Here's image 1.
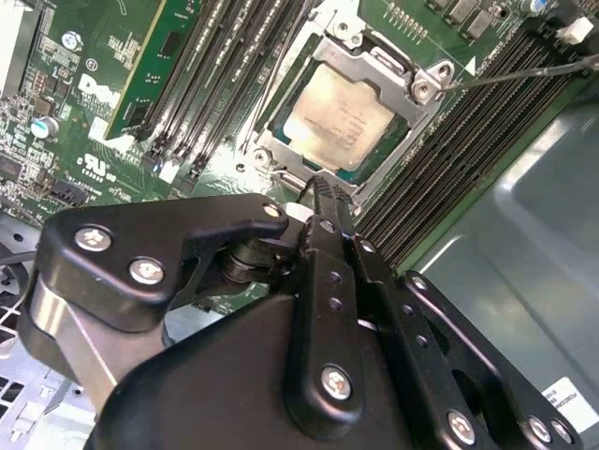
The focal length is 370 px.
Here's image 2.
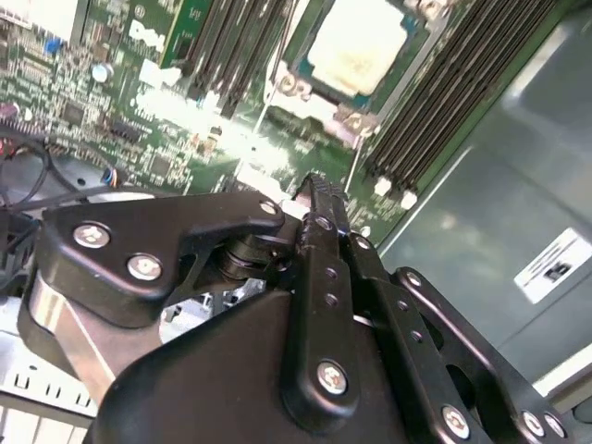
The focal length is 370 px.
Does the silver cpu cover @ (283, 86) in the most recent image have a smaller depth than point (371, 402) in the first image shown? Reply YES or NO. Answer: NO
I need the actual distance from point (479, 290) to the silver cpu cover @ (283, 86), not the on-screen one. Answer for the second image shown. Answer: Approx. 148 millimetres
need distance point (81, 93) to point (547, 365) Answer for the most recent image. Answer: Approx. 263 millimetres
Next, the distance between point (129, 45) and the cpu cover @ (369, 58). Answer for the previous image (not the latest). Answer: Approx. 108 millimetres
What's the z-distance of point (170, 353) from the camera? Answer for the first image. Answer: Approx. 62 millimetres
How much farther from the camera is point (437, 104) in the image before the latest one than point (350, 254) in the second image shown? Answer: 56 millimetres
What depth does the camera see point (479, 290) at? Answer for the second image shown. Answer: Approx. 172 millimetres
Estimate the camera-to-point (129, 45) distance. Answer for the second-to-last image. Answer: Approx. 166 millimetres
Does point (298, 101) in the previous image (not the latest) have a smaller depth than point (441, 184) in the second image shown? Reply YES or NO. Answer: YES
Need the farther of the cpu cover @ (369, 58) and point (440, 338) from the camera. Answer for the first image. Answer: The cpu cover @ (369, 58)
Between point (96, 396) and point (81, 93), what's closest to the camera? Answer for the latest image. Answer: Point (96, 396)
